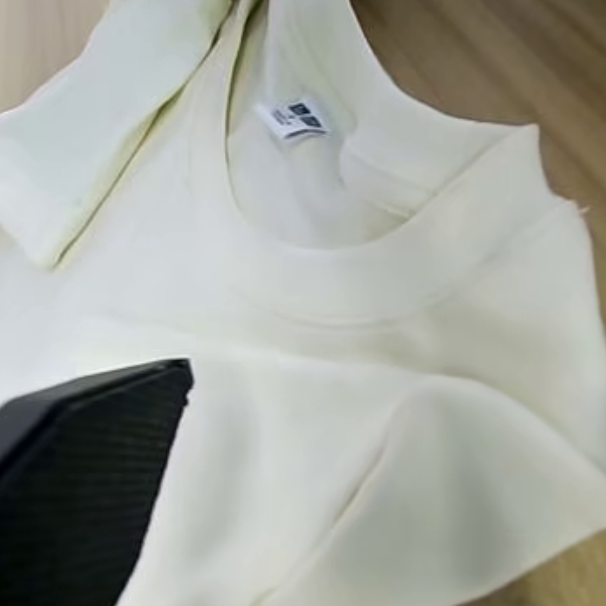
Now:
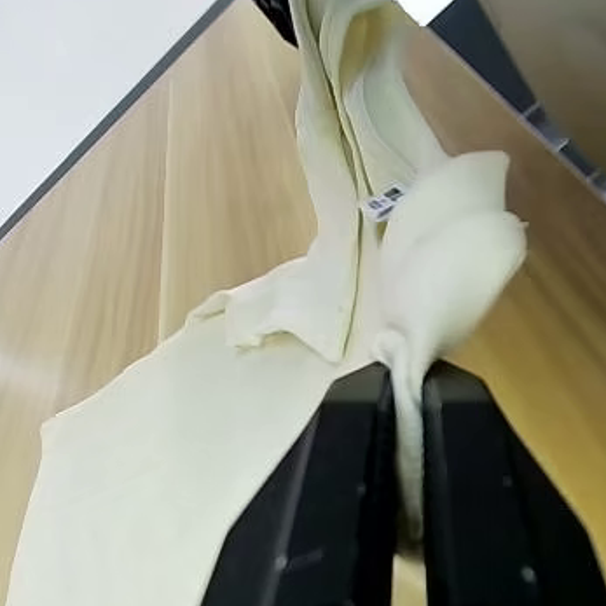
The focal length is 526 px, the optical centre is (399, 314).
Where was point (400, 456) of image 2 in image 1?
moved
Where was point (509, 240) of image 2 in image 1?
moved
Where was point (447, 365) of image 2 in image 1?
on the gripper
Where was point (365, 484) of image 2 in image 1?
on the gripper
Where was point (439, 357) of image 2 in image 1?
on the gripper
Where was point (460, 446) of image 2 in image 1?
on the gripper
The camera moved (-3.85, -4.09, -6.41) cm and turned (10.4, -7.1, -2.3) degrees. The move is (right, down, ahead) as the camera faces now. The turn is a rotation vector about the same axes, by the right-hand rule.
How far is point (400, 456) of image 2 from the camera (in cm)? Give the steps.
Match in image 1: it moved, so can't triangulate
Depth ≈ 7.7 cm
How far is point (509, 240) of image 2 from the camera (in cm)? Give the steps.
Match in image 1: it moved, so can't triangulate
Depth ≈ 9.7 cm
